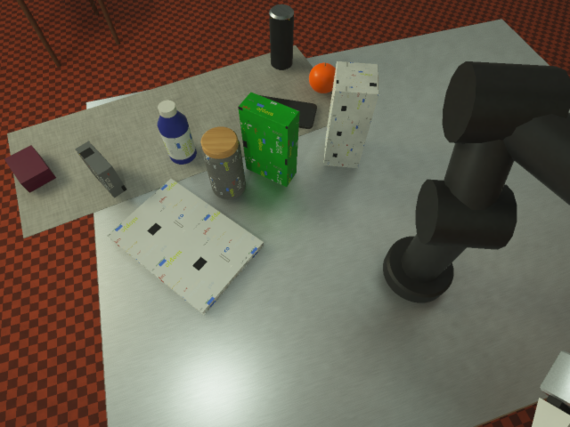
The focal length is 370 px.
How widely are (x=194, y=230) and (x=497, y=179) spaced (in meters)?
0.47

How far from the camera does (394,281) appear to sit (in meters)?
0.60

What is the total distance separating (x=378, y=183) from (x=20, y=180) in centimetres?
67.1

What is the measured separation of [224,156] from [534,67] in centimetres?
41.7

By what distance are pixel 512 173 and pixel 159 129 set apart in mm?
687

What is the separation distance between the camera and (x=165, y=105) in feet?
2.15

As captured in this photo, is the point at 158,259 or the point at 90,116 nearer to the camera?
the point at 158,259

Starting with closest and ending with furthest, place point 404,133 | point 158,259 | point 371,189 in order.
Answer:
point 158,259, point 371,189, point 404,133

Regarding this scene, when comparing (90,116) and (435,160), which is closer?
(435,160)

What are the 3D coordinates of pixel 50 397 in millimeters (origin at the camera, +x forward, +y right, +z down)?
(1363, -853, 669)

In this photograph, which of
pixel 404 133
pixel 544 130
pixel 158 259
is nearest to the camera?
pixel 544 130

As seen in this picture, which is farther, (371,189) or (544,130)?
(371,189)

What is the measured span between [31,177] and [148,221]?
0.24 metres

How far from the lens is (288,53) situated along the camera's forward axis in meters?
0.86

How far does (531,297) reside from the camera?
61.8 centimetres

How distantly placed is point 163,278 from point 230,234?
0.13 metres

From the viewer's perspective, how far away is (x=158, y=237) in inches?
25.63

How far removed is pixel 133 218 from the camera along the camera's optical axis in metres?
0.67

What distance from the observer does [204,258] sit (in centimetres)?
63.2

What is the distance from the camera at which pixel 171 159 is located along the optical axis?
75.3 cm

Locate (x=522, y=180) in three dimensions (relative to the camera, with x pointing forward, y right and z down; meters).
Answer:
(0.739, 0.468, -0.066)

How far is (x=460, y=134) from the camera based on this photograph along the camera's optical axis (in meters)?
0.38

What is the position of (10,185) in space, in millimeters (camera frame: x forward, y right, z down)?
(1836, -1345, -137)
